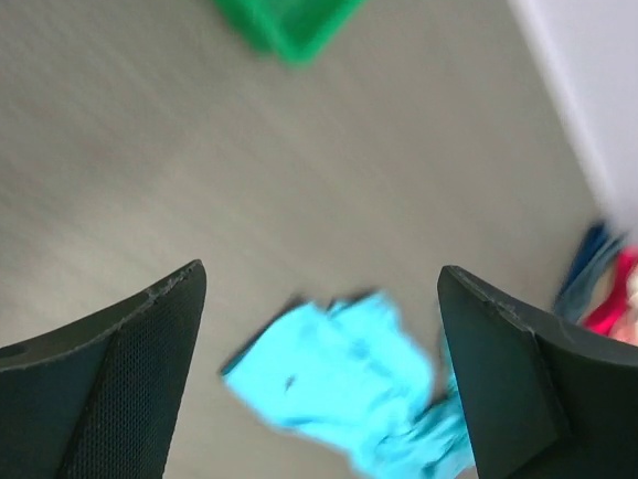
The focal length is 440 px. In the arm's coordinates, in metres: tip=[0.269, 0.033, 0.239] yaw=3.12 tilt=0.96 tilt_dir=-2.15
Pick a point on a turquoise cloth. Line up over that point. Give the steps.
Turquoise cloth: at (336, 376)
Going straight down, the gripper lands at: (150, 216)
Gap right in the picture ≈ 0.176 m
Gap up in the picture ≈ -0.179 m
Picture right, in the arm's axes = (cos(yaw), sin(yaw)) = (cos(3.12), sin(3.12)) = (-1.000, 0.022)
Picture up, in the arm's axes = (-sin(yaw), cos(yaw)) = (-0.022, -1.000)
Move = gap right × picture right + gap up × picture up = 0.176 × (-1.000, 0.022) + (-0.179) × (-0.022, -1.000) = (-0.172, 0.183) m
New position = tip + move = (0.269, 0.033) + (-0.172, 0.183) = (0.097, 0.216) m
Length of the move = √((-0.172)² + 0.183²) = 0.251 m
Lined up before moving (within 0.02 m)? 0.251 ≥ 0.02, so no
